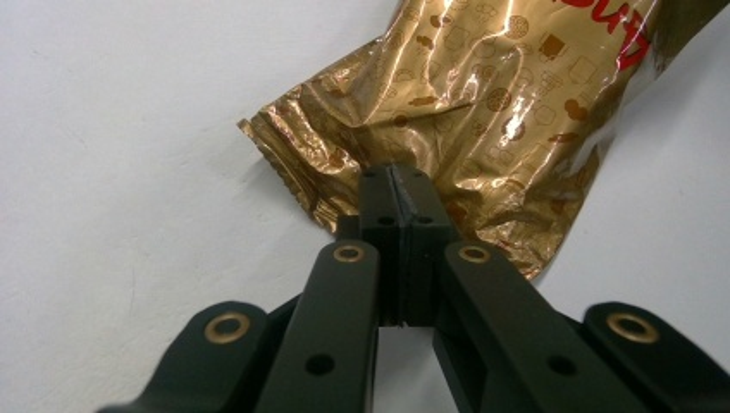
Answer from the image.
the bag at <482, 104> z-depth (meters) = 0.102
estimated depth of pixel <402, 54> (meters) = 0.104
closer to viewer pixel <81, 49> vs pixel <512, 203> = pixel <512, 203>
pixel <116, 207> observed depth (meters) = 0.113
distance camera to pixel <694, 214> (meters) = 0.119
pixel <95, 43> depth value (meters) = 0.144
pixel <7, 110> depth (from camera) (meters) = 0.128
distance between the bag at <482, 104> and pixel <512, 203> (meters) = 0.028
